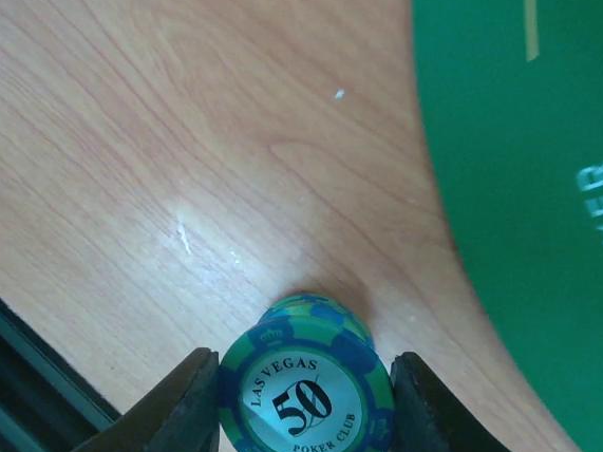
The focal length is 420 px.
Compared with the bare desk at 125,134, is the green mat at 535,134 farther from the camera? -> No.
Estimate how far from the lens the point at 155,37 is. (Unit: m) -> 0.153 m.
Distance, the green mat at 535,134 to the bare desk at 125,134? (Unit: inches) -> 5.8 in.
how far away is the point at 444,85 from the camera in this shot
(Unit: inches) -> 5.4 in.
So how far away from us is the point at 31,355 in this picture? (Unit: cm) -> 17.6 cm.
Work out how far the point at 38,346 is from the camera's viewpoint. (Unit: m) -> 0.175 m.
